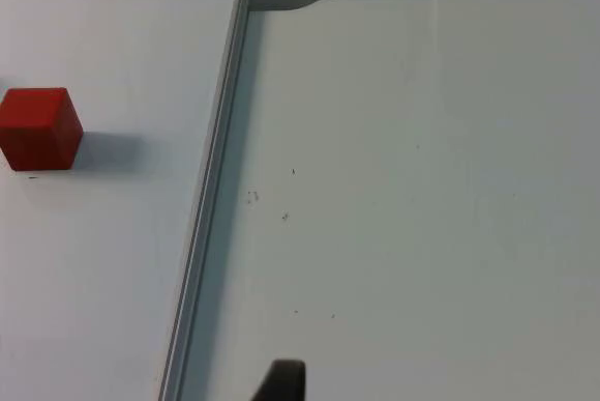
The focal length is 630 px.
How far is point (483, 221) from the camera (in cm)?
51.5
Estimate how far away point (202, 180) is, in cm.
54.3
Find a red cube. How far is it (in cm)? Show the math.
Pixel: (40, 127)
Endpoints: (41, 88), (41, 170)
Apparent size = 170 - 88 = 82 px
Physical size: about 6.9 cm
Depth = focal length * physical size / apparent size = 630 * 6.9 / 82 = 53.0 cm
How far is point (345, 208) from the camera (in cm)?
52.7
